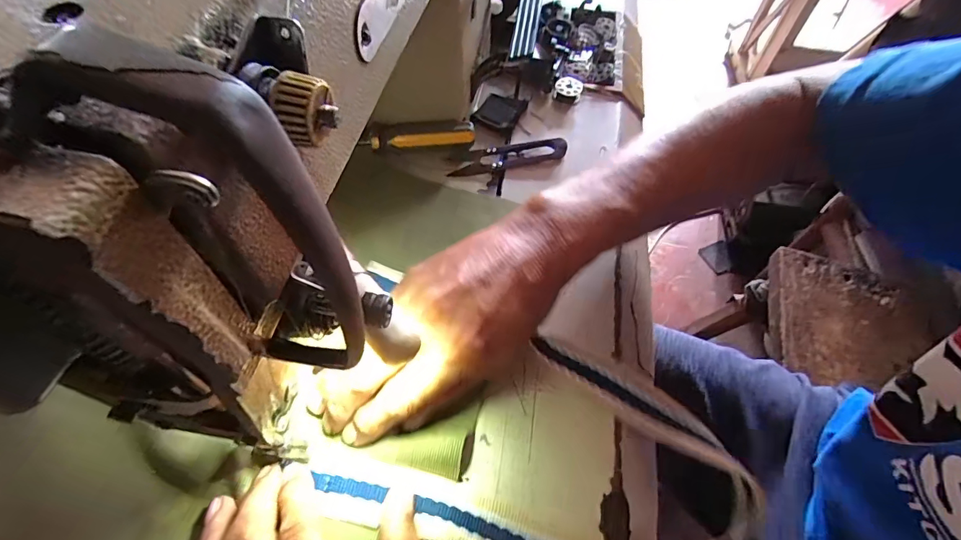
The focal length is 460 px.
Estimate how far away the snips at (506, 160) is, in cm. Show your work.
Endpoints: (447, 173), (565, 152)
Actual size ≈ 10.0 cm
Apparent size = √((565 - 447)² + (173 - 152)²) = 120 px
Distance = focal length × actual size / apparent size = 460 × 10.0 / 120 = 38.3 cm
